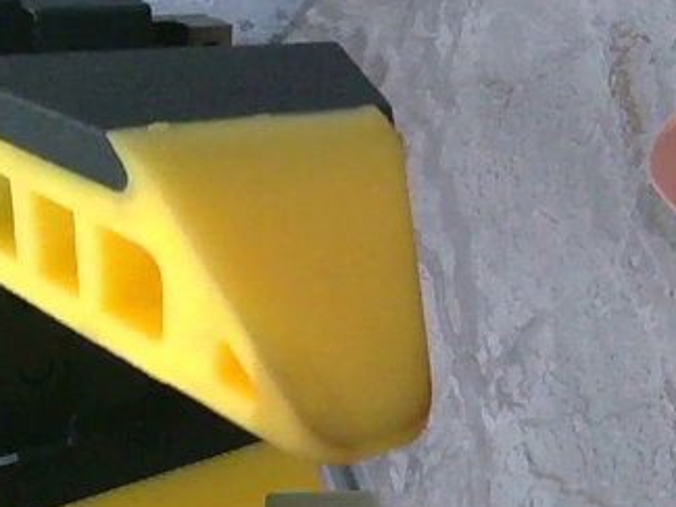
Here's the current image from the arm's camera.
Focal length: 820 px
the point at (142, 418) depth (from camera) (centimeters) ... 15.5
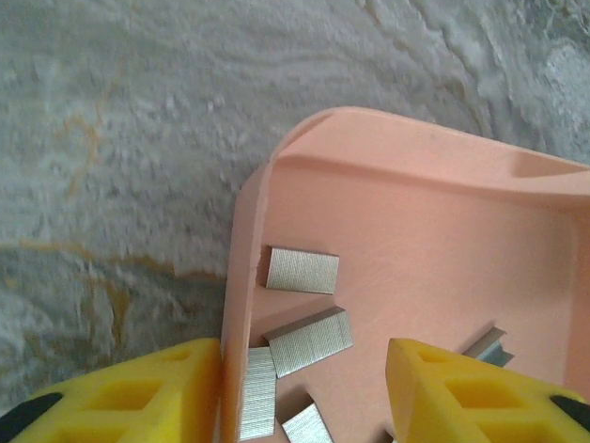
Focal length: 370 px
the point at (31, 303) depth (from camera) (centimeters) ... 9.2
